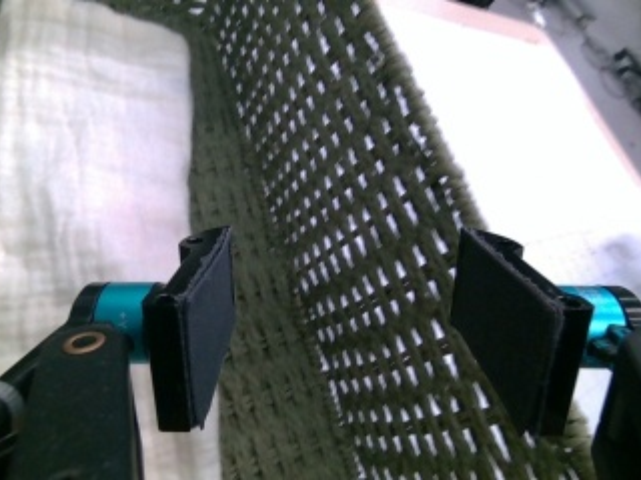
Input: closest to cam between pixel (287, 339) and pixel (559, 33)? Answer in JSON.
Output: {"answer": "pixel (287, 339)"}
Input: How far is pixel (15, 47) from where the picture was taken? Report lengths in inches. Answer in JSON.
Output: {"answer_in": 6.7}
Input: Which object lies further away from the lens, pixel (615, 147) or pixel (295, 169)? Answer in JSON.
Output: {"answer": "pixel (615, 147)"}
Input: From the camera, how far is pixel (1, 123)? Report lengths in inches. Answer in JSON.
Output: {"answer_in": 6.4}
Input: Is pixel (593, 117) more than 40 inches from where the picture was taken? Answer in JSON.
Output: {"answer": false}
